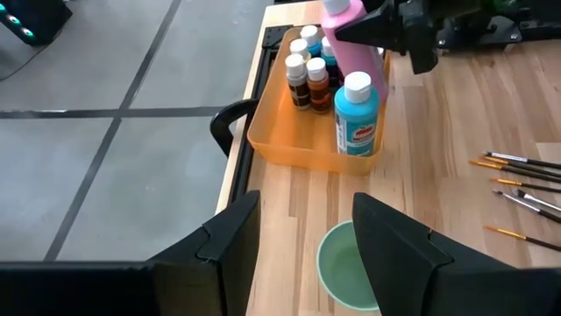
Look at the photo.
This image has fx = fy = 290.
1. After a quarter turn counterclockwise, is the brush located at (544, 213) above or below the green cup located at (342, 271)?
above
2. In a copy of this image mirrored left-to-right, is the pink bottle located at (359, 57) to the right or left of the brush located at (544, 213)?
right
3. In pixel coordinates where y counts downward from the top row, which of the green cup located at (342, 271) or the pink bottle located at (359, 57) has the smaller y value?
the pink bottle
